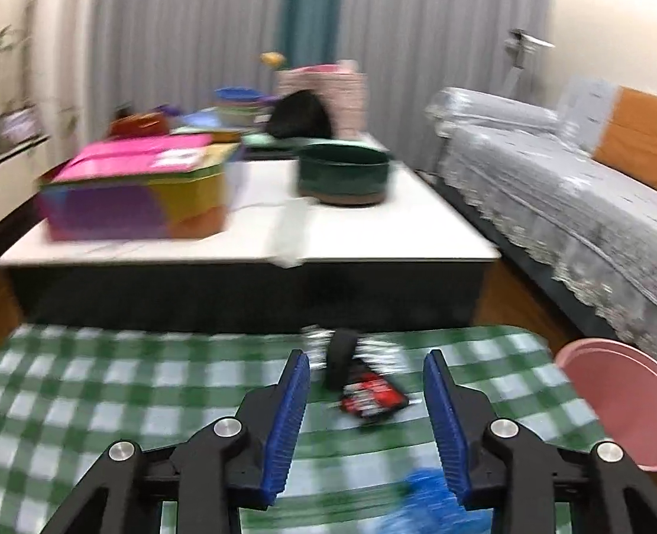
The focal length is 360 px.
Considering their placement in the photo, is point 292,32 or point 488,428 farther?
point 292,32

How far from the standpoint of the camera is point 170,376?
331 millimetres

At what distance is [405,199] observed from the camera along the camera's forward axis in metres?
0.515

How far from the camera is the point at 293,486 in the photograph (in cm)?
24.2

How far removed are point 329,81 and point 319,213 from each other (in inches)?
19.67

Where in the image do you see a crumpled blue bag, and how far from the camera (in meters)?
[427,527], 0.188 meters

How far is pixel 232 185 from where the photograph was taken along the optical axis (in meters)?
0.424

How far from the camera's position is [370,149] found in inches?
21.17

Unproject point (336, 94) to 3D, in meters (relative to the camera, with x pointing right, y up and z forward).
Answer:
(0.012, 0.409, 0.797)

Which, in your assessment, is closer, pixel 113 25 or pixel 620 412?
pixel 620 412

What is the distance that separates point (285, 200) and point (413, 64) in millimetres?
1926

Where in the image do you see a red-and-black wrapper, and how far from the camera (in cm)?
(371, 400), 29.5 cm

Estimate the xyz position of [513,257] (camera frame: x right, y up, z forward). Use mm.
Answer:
(637, 34, 1147)

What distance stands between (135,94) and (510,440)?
93.40 inches

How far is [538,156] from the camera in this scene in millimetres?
1055

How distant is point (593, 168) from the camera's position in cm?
105.6

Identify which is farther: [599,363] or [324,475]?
[599,363]

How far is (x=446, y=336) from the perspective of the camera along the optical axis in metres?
0.401

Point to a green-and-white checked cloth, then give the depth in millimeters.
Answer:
(72, 414), 266 millimeters

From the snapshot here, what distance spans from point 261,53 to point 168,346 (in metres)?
1.949
